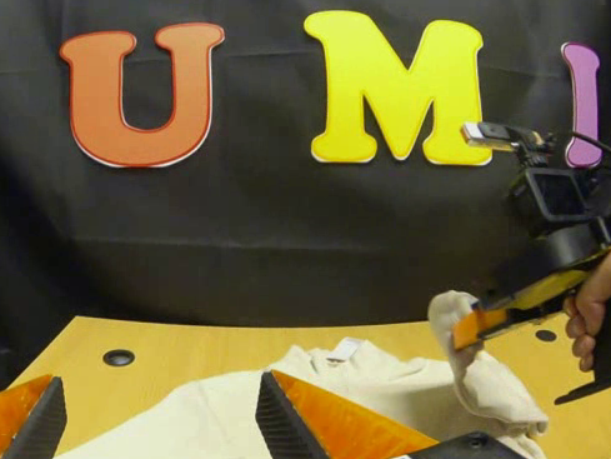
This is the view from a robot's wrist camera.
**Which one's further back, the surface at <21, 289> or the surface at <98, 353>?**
surface at <21, 289>

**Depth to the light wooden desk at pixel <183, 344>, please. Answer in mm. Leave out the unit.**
642

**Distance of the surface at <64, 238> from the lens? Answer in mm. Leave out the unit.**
648

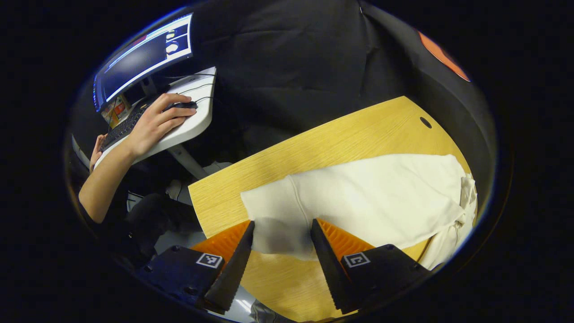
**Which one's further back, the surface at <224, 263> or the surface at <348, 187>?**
surface at <348, 187>

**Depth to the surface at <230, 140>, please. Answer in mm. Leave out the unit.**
901

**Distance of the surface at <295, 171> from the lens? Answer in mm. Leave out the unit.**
185

